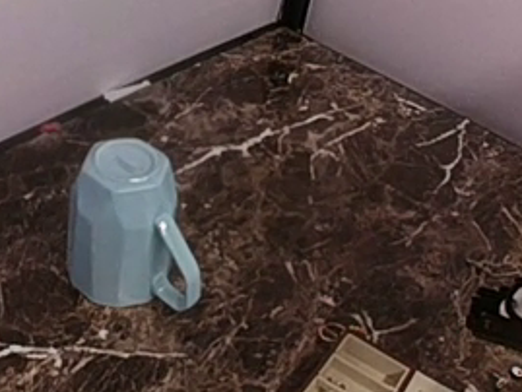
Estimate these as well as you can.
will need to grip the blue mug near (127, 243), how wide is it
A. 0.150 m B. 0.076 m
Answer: B.
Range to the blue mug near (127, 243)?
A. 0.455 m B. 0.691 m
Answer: A.
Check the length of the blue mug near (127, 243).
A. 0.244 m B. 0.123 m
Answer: B.
